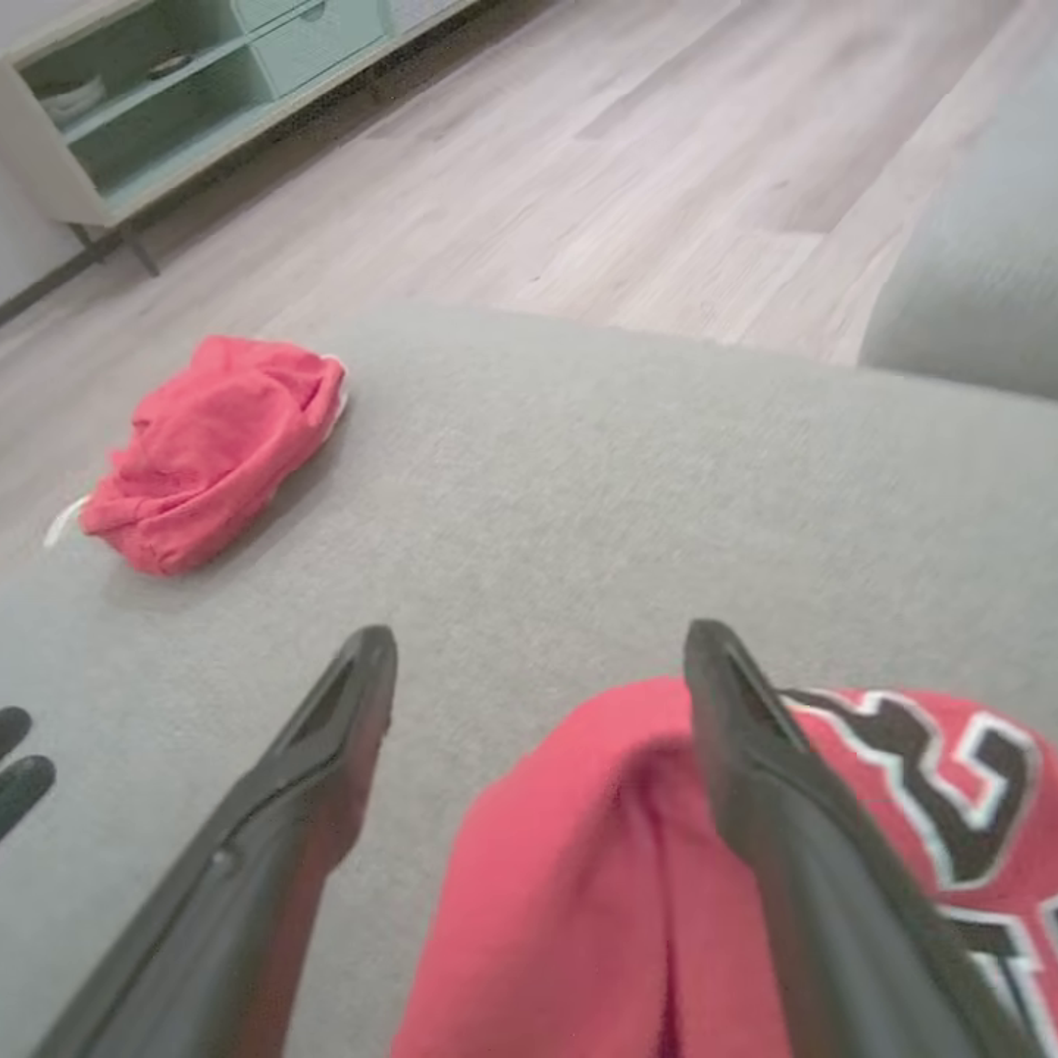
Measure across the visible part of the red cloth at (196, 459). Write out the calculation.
Actual size ~ 15.7 cm
Edge pixels: (117, 547), (299, 347)
Size in pixels = sqrt((299 - 117)**2 + (547 - 347)**2) = 270 px
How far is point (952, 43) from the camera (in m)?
1.45
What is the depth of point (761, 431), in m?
0.35
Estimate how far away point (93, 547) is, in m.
0.45
